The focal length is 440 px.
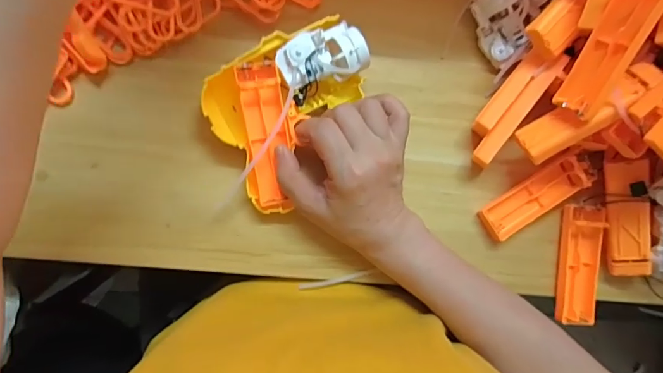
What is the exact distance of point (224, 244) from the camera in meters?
0.372

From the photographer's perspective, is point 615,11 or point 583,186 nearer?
point 615,11

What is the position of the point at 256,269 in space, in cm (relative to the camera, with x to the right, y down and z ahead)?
(-6.5, 7.1, 37.8)

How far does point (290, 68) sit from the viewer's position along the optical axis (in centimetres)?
34.8

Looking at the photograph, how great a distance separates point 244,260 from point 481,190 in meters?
0.224

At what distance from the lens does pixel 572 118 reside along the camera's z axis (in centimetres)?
34.5

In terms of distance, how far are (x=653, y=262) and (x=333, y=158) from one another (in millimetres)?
321

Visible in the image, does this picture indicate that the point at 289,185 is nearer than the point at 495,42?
Yes

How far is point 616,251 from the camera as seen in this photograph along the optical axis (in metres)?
0.403

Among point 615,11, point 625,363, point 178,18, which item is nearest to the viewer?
point 615,11

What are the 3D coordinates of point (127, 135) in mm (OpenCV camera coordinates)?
(-168, -42, 366)

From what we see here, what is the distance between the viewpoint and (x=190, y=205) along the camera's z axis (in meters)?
0.371

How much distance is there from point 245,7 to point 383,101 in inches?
5.54

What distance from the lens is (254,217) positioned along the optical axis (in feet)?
1.227

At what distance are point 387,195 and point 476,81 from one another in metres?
0.149

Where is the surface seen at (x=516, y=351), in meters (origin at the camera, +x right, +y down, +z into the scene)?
(0.142, 0.127, 0.339)

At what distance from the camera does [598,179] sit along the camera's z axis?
15.84 inches

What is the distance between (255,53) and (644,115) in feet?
0.957

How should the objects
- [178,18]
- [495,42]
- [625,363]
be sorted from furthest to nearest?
[625,363] → [495,42] → [178,18]

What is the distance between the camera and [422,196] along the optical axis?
405mm

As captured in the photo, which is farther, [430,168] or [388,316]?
[430,168]

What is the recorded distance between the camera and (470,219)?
40.8cm

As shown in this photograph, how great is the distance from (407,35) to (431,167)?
122mm
